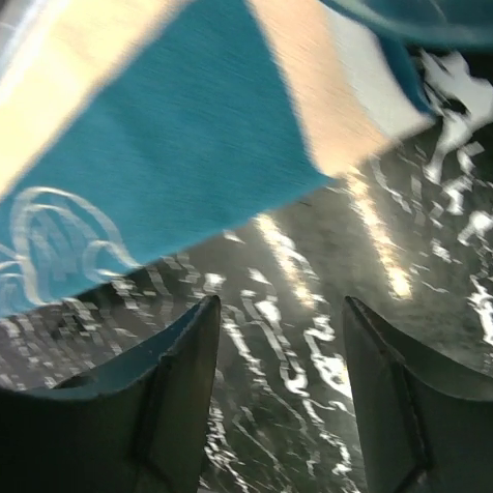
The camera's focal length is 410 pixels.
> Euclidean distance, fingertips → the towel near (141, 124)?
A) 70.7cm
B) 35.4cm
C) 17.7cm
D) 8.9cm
C)
